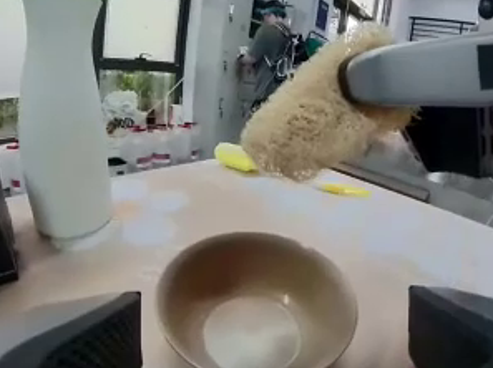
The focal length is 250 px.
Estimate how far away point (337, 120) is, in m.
0.116
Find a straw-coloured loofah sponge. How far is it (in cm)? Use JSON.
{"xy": [306, 128], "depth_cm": 11.7}
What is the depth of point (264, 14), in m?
2.346
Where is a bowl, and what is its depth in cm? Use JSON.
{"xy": [254, 309], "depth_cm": 16.9}
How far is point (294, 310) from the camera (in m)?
0.167
